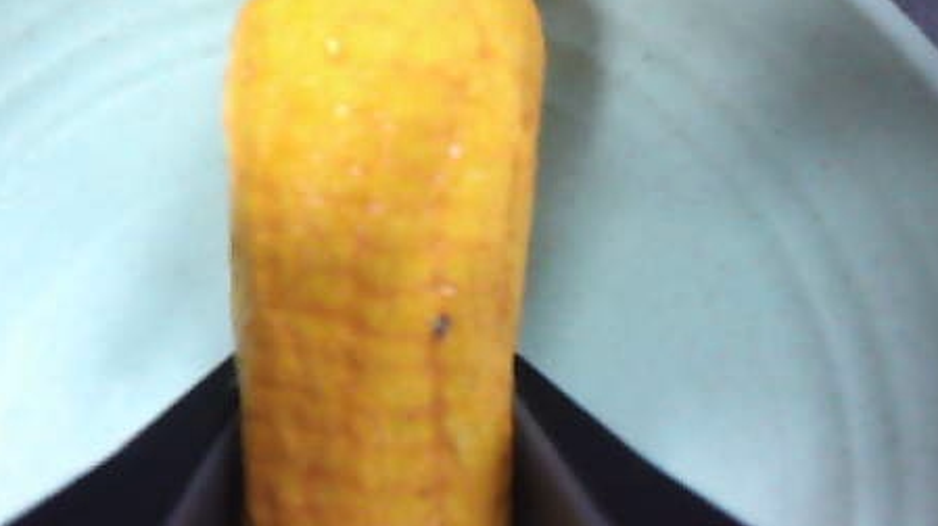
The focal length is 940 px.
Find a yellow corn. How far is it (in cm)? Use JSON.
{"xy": [387, 55], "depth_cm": 9.5}
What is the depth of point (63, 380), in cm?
14.4
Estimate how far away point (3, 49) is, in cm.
13.1
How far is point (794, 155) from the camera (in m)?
0.129
